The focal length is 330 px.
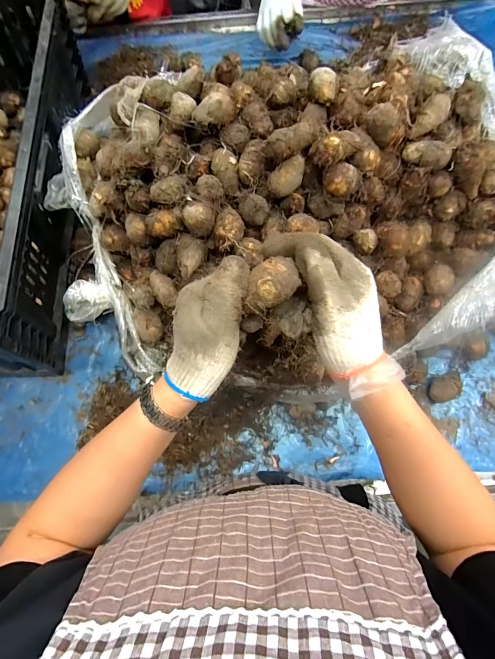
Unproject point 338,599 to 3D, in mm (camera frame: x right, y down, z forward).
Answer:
(56, 168, 207)

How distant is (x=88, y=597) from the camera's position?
0.708 ft

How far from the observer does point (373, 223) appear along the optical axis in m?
0.476

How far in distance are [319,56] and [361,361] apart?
2.550 ft

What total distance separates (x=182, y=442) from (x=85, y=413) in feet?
0.584

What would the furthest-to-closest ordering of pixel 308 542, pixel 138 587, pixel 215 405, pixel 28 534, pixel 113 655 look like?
pixel 215 405 > pixel 28 534 > pixel 308 542 > pixel 138 587 > pixel 113 655

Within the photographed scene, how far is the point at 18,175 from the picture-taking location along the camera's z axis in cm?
42.4

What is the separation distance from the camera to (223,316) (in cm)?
26.6

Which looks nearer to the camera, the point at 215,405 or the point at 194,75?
the point at 194,75

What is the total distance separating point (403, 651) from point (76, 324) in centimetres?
60.3

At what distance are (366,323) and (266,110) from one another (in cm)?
31.7

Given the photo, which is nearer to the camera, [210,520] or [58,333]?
[210,520]

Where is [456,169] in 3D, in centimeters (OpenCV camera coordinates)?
(26.8, -20.5, 42.7)

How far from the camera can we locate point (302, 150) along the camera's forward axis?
398 millimetres

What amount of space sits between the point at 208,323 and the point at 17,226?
32.1cm

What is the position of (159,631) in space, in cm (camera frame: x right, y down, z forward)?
(-5.0, 17.0, 18.7)

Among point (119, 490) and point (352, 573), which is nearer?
point (352, 573)

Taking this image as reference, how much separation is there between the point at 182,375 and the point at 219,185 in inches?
10.01

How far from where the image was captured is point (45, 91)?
1.586 feet

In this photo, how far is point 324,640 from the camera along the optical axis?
0.598 feet

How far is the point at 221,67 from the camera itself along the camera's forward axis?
44.3cm

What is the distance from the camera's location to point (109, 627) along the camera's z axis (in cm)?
19.1

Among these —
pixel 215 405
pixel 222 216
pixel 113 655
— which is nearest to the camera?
pixel 113 655
